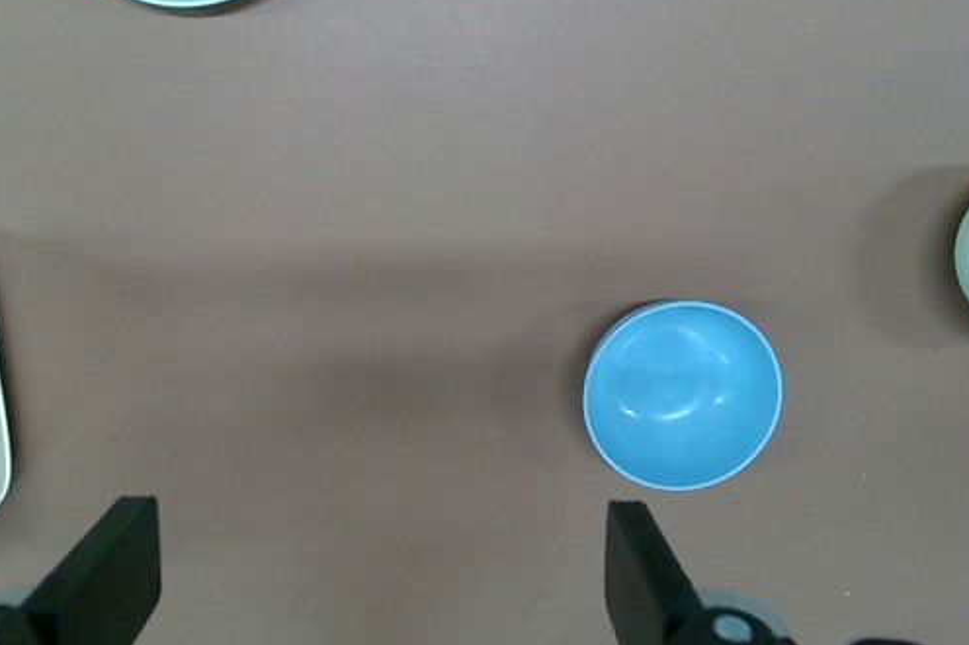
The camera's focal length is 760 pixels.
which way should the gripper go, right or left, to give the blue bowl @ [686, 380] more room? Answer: Left
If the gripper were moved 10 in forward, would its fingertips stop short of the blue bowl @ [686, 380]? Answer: Yes
